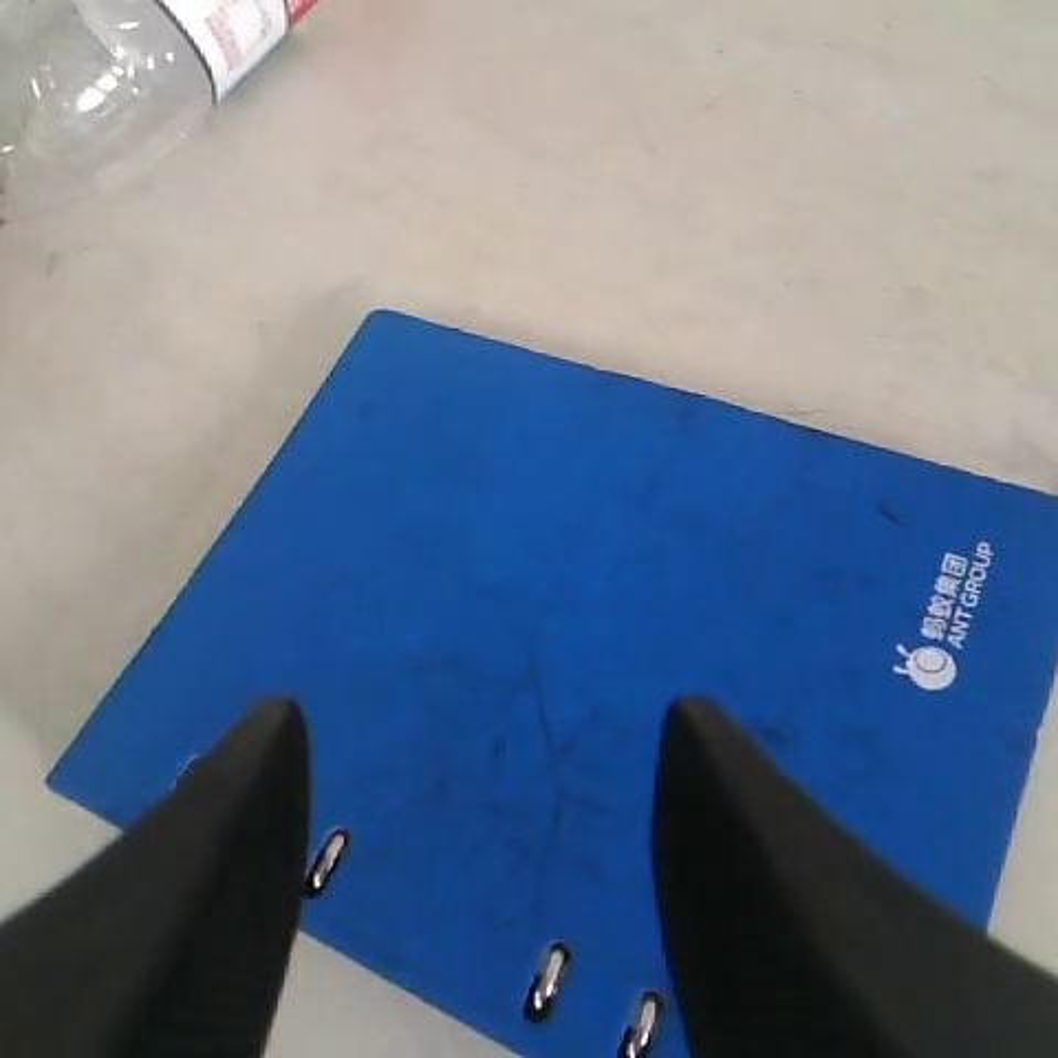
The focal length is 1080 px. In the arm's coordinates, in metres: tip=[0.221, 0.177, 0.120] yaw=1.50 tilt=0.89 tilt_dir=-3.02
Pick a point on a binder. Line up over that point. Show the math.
Binder: at (501, 549)
Going straight down, the gripper lands at: (601, 916)
Error right in the picture ~ -0.021 m
Error up in the picture ~ 0.084 m
Picture right, in the arm's axes = (cos(yaw), sin(yaw)) = (cos(1.50), sin(1.50)) = (0.071, 0.997)
Picture up, in the arm's axes = (-sin(yaw), cos(yaw)) = (-0.997, 0.071)
Move = error right * picture right + error up * picture up = -0.021 * (0.071, 0.997) + 0.084 * (-0.997, 0.071) = (-0.085, -0.015) m
Target = tip + move = (0.221, 0.177) + (-0.085, -0.015) = (0.136, 0.162) m
Distance to move = sqrt((-0.085)**2 + (-0.015)**2) = 0.086 m
Lined up before the move (within 0.02 m)? 0.086 >= 0.02, so no
